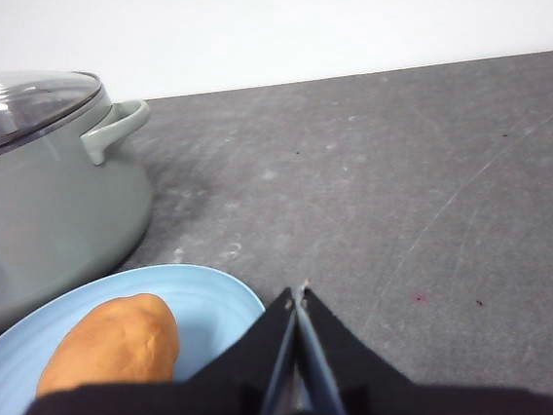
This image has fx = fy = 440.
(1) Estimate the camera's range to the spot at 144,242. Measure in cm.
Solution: 41.8
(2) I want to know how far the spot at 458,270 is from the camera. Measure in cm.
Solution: 29.8
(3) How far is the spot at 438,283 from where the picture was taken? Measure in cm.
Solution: 29.2
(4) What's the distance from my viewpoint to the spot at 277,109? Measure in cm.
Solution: 65.4
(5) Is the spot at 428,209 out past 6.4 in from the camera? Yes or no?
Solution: Yes
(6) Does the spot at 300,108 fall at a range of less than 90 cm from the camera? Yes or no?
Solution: Yes
